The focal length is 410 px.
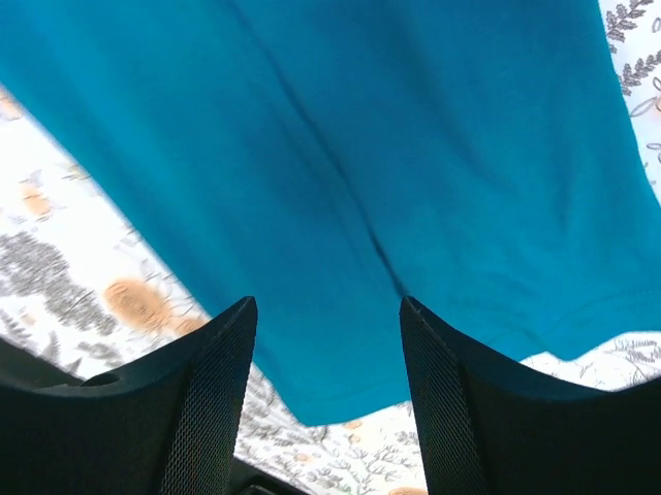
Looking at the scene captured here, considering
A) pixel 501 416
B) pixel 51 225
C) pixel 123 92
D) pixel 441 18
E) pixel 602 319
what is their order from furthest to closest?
1. pixel 51 225
2. pixel 602 319
3. pixel 123 92
4. pixel 441 18
5. pixel 501 416

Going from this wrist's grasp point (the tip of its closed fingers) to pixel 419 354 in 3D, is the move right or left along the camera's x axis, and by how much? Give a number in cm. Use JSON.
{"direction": "right", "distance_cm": 2.7}

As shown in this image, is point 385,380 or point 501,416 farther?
point 385,380

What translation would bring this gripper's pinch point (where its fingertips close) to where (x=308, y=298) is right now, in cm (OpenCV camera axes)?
(-1.1, 0.6, 6.9)

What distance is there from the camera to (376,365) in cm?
24.0

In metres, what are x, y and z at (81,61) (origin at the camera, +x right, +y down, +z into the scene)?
(-0.101, -0.077, 0.163)

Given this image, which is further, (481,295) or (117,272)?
(117,272)

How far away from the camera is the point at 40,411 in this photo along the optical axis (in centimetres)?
4.5

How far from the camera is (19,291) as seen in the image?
25.8cm

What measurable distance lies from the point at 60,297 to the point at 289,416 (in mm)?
170

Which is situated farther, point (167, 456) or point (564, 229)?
point (564, 229)

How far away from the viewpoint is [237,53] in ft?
0.496

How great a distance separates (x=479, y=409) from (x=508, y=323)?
0.152 m

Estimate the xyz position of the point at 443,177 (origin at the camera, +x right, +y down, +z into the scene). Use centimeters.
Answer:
(4.7, -3.1, 16.8)

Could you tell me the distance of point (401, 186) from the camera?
17.3 centimetres

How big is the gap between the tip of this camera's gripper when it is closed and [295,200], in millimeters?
58

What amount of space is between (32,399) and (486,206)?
0.166 metres

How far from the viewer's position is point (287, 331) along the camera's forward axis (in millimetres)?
235

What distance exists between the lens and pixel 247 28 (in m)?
0.146

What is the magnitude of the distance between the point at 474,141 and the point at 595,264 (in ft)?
0.267

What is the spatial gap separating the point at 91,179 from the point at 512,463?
212 millimetres

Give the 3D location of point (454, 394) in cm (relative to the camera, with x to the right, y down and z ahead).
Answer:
(2.6, 2.9, 8.3)

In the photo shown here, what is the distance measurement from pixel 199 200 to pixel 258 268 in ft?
0.150

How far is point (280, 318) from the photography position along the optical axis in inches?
9.06

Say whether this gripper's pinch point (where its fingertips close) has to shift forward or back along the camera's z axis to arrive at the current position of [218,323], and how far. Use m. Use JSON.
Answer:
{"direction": "back", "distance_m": 0.035}

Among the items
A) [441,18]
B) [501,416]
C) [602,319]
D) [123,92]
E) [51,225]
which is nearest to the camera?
[501,416]

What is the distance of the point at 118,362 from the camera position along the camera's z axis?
0.931 feet
